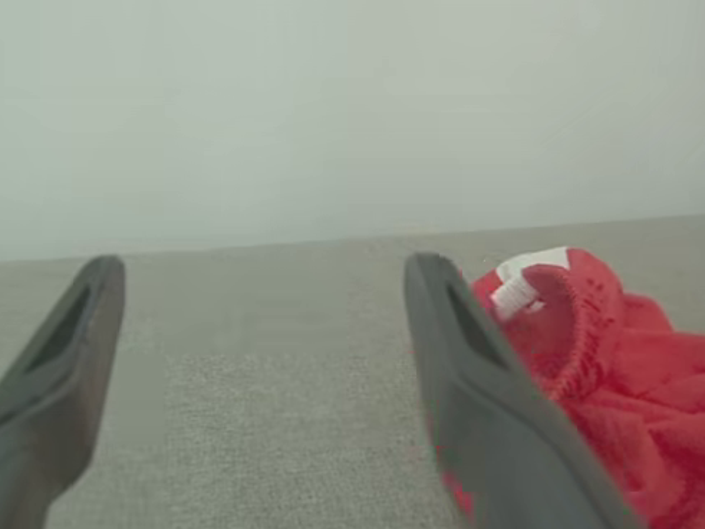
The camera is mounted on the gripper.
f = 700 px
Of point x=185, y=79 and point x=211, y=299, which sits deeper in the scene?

Point x=185, y=79

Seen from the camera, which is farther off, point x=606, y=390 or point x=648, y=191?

Point x=648, y=191

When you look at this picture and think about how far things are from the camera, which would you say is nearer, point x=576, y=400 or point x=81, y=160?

Point x=576, y=400

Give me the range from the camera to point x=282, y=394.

Roughly 32.3 centimetres

